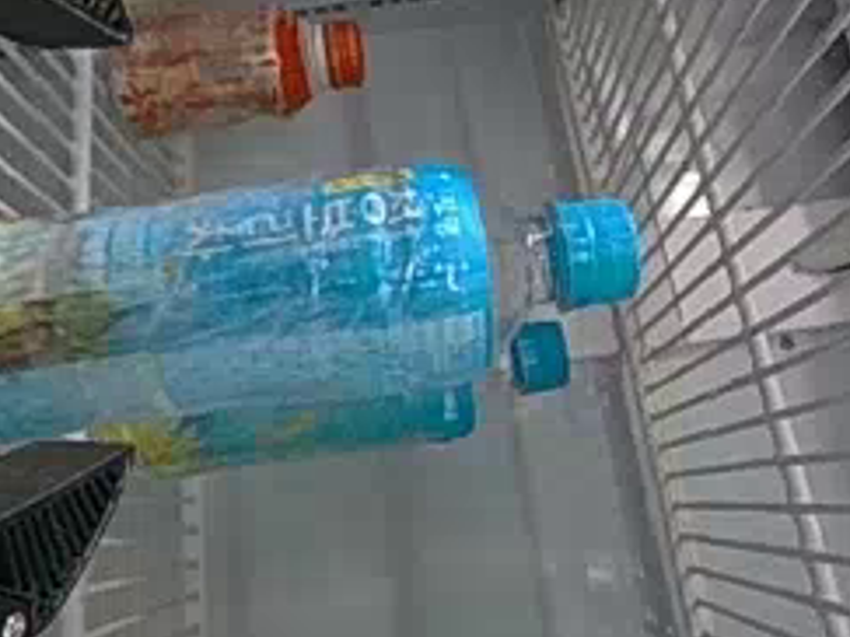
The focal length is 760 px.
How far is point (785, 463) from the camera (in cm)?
29.1
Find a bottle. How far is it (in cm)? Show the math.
Position in the image: (211, 71)
Edge pixels: (117, 83), (362, 43)
Size in pixels = √((362 - 117)² + (83 - 43)²) = 248 px
Real size ≈ 12.8 cm
Distance from the camera = focal length · real size / size in pixels = 760 · 12.8 / 248 = 39.2 cm
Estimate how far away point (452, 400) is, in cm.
31.5
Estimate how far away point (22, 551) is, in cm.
13.3
